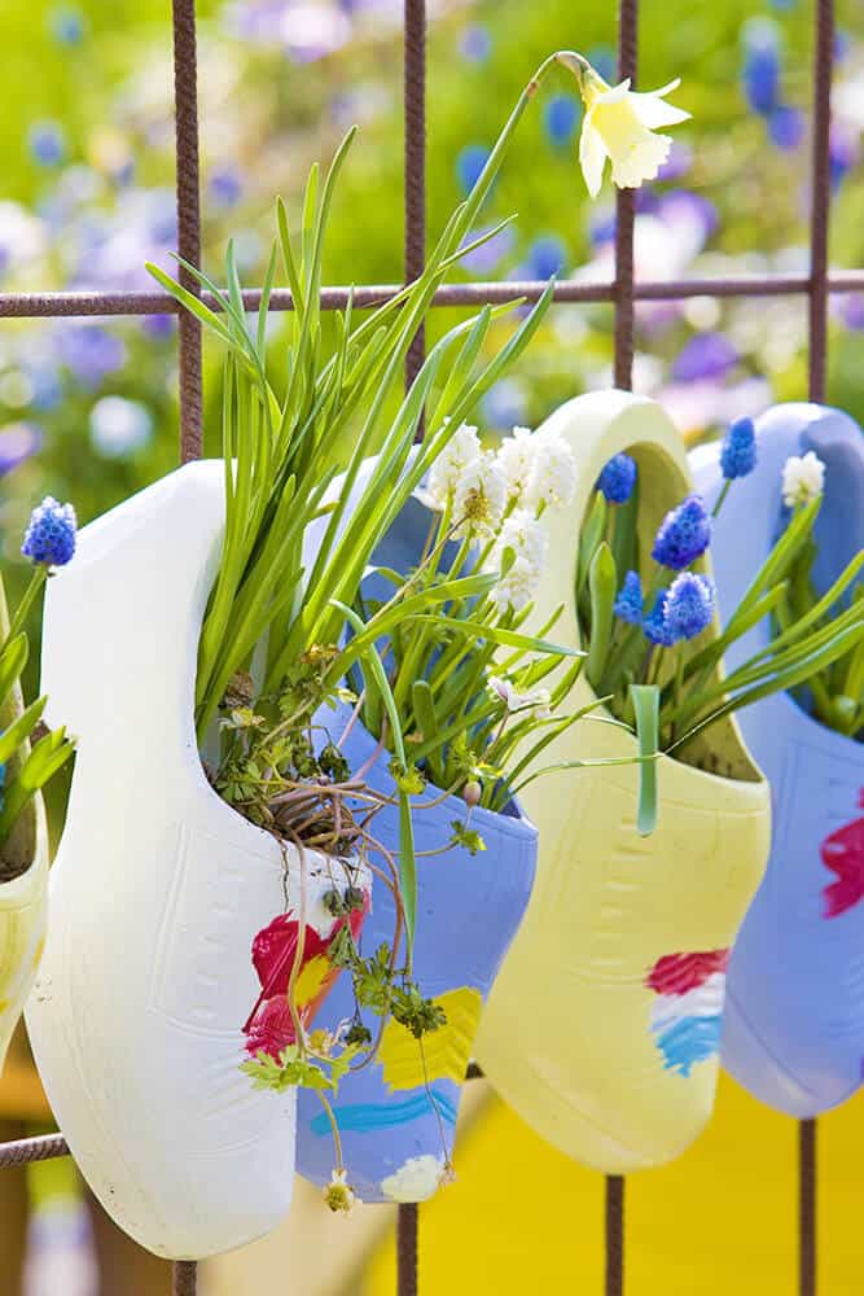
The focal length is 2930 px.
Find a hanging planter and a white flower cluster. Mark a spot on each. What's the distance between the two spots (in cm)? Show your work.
Hanging planter: pixel (163, 902), depth ~ 100.4 cm
White flower cluster: pixel (504, 500), depth ~ 107.3 cm
Offset across the image ~ 18.4 cm
Depth offset = 107.3 - 100.4 = 6.9 cm
Total distance = sqrt(offset across the image**2 + depth offset**2) = sqrt(18.4**2 + 6.9**2) = 19.7 cm
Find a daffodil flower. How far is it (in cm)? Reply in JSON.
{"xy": [622, 128], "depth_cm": 101.9}
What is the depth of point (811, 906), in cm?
128.6
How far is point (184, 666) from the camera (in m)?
1.011
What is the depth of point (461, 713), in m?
1.114
